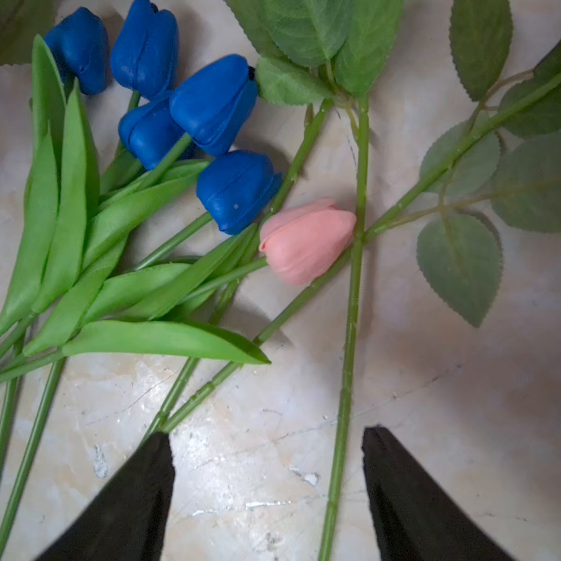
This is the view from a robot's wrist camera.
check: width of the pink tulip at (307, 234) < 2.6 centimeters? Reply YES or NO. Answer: NO
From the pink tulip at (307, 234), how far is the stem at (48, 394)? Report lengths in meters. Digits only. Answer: 0.173
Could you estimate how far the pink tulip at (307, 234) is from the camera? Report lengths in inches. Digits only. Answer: 5.5
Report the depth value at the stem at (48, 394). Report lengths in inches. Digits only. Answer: 7.2
